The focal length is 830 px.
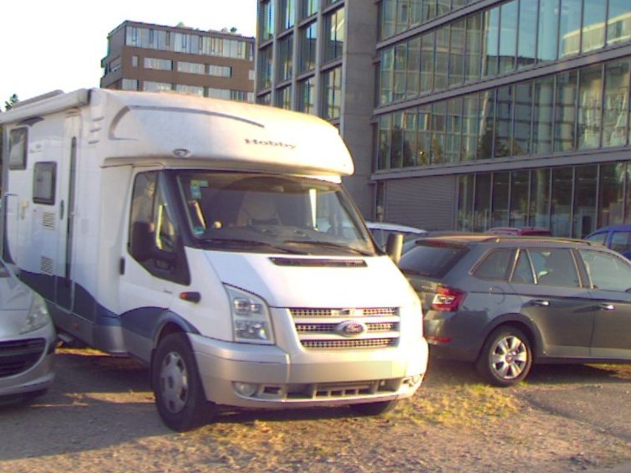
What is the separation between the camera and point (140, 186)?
705cm

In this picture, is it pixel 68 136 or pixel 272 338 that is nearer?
pixel 272 338

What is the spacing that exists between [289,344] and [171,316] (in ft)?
3.28

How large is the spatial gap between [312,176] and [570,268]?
3.34m

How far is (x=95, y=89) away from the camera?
23.4 feet

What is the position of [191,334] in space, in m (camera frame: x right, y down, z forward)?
(-0.89, 0.67, 5.80)

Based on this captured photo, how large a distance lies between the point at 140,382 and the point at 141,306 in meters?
1.09

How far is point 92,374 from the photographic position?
24.6 ft

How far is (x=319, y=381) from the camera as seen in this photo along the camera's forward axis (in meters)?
5.68

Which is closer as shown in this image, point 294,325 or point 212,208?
point 294,325

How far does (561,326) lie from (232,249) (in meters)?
4.47

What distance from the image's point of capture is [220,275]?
18.8ft

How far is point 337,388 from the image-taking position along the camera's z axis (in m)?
5.83

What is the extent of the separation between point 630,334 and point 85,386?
5.89 m

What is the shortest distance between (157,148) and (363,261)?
1.82 m

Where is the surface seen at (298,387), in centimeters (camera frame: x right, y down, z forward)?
(-13, 101, 577)

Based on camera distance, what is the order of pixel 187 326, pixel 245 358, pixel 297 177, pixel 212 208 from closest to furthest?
1. pixel 245 358
2. pixel 187 326
3. pixel 297 177
4. pixel 212 208

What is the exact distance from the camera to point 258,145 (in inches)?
264

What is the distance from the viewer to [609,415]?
7.36m

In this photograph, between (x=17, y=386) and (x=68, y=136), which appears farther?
(x=68, y=136)

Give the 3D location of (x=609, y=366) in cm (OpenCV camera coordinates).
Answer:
(335, 144, 987)

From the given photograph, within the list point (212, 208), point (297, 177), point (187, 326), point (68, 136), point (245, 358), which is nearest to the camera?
point (245, 358)

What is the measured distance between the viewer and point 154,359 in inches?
240
